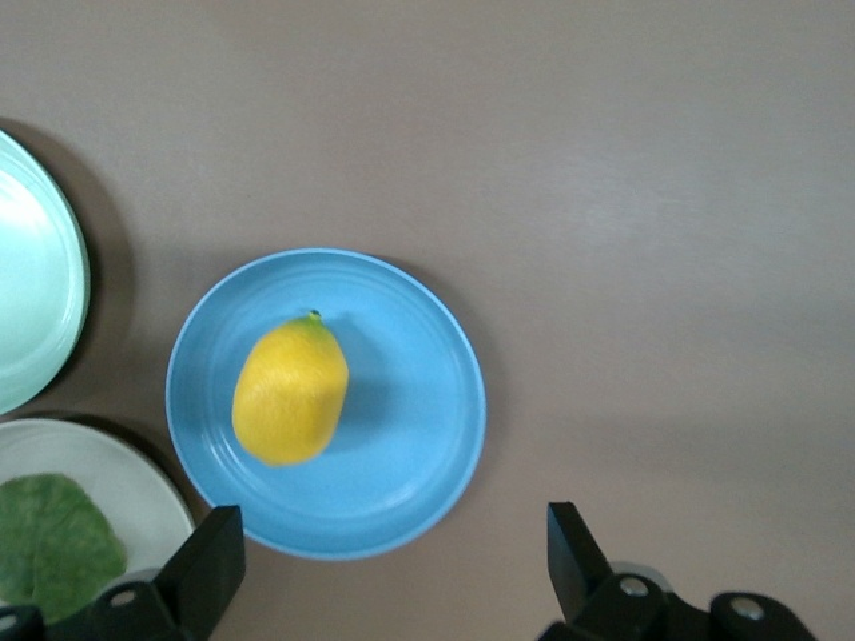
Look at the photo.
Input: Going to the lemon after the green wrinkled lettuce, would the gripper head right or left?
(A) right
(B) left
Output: (A) right
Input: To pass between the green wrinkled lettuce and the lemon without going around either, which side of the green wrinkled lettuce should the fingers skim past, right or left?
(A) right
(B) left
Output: (A) right
